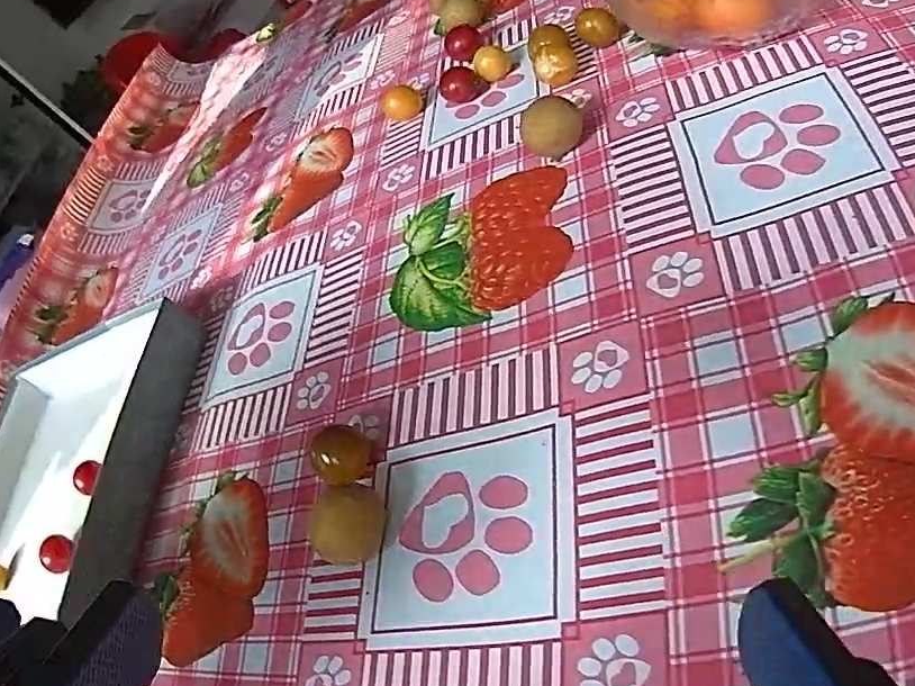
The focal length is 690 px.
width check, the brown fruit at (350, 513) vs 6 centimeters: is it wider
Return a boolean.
False
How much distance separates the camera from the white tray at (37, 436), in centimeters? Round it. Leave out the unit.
45
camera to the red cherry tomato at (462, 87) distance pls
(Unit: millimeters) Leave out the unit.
336
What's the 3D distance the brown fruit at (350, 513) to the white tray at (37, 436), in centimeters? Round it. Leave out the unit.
35
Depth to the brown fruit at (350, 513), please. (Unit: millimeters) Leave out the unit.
216
